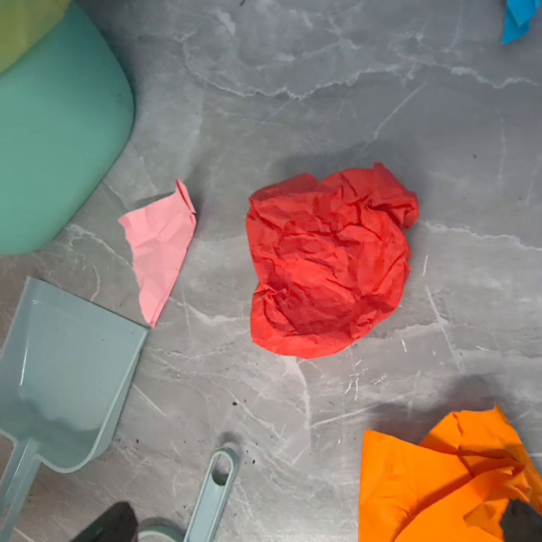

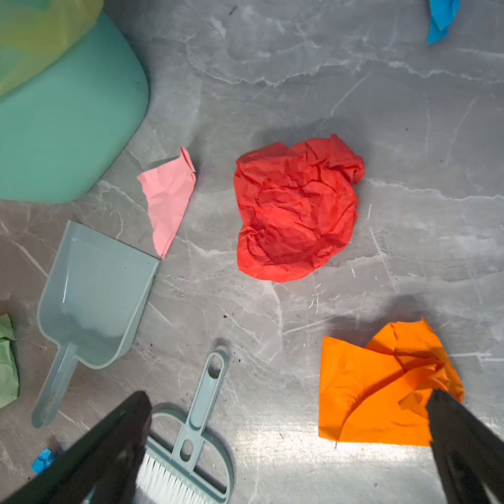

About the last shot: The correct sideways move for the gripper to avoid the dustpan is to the right.
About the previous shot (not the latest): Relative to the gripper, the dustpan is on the left.
